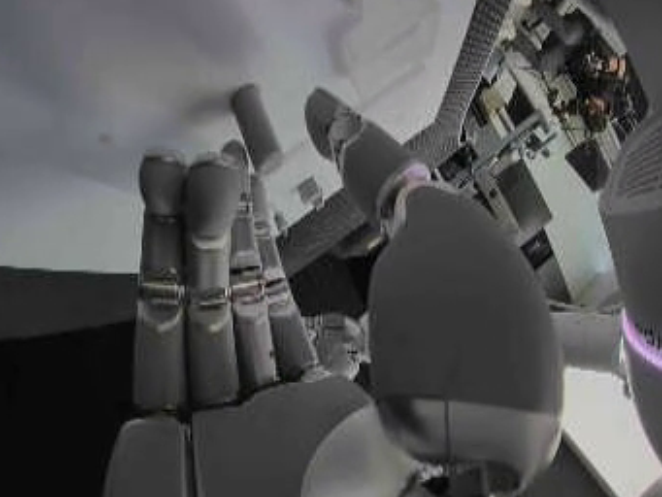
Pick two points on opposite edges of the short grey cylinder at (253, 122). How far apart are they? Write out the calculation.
Real size: about 4.0 cm
Endpoints: (242, 88), (271, 171)
Size in the image = sqrt((271 - 242)^2 + (171 - 88)^2) = 88 px
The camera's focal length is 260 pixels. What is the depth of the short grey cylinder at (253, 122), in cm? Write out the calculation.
Distance = focal length * real size / size in the image = 260 * 4.0 / 88 = 11.8 cm
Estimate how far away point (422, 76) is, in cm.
23.5
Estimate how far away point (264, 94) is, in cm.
15.0
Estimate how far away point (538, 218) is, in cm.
106.5
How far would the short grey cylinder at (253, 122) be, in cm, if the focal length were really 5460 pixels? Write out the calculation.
Distance = focal length * real size / size in the image = 5460 * 4.0 / 88 = 248.2 cm
